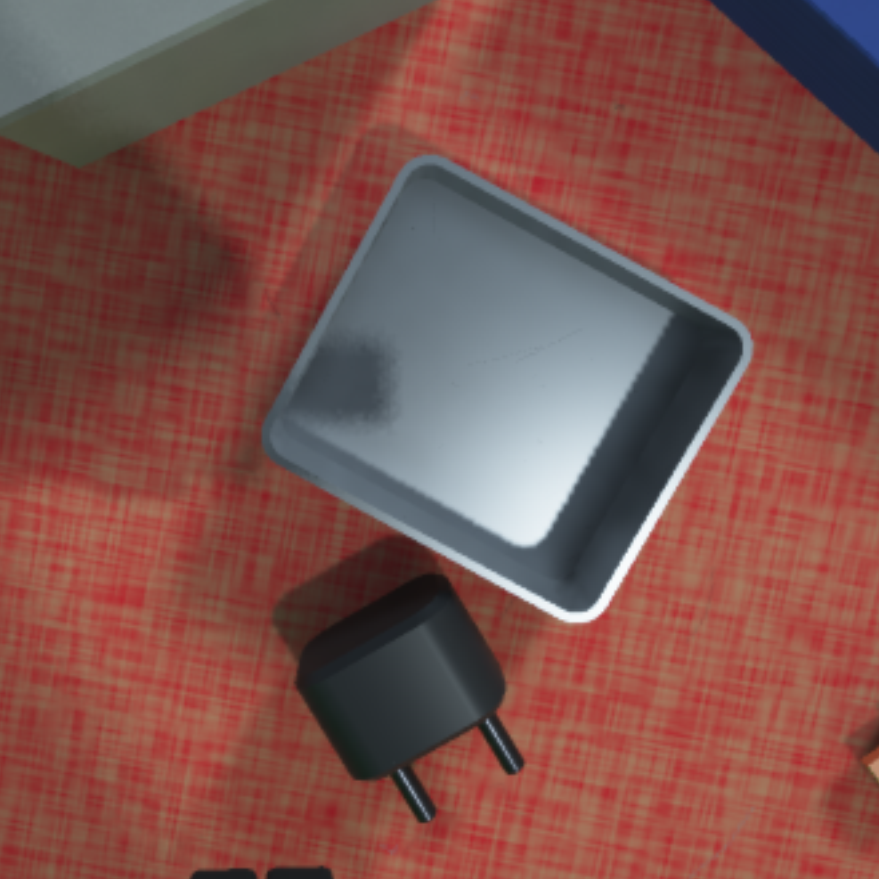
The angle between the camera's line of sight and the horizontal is 81 degrees.
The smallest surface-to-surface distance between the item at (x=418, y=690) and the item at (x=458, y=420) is 0.006 meters.
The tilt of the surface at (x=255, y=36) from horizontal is 90 degrees.
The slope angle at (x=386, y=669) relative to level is 0 degrees.
